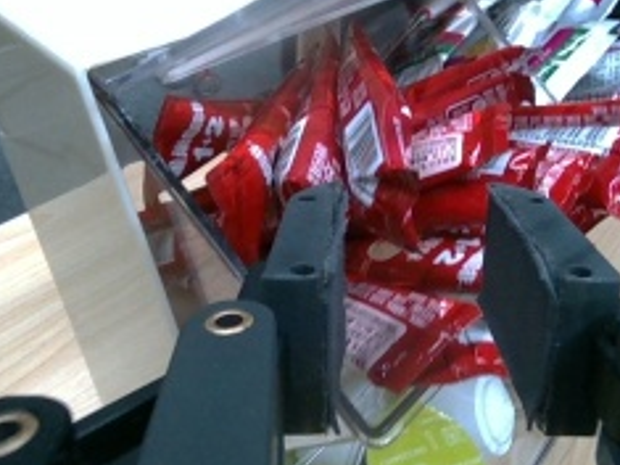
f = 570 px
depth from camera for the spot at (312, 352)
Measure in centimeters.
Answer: 7.8
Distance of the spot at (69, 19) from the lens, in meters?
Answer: 0.121
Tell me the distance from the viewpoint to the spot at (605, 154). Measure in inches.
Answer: 5.8
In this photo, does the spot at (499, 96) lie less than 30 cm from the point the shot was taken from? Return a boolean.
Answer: true
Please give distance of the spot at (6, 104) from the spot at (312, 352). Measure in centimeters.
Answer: 11.5
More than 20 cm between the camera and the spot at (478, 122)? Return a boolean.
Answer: false
